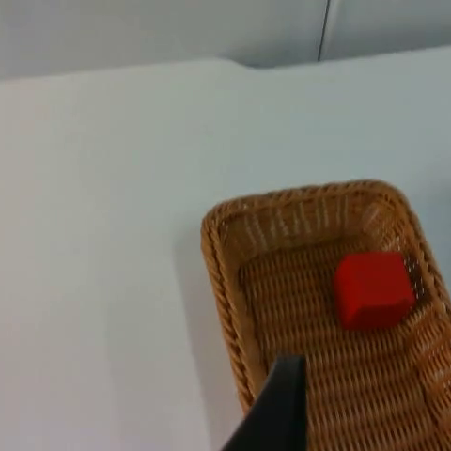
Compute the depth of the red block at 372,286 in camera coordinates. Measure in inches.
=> Depth: 18.4 in.
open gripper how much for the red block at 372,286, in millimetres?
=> That'd be about 64 mm.
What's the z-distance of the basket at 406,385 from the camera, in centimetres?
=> 48.1 cm.
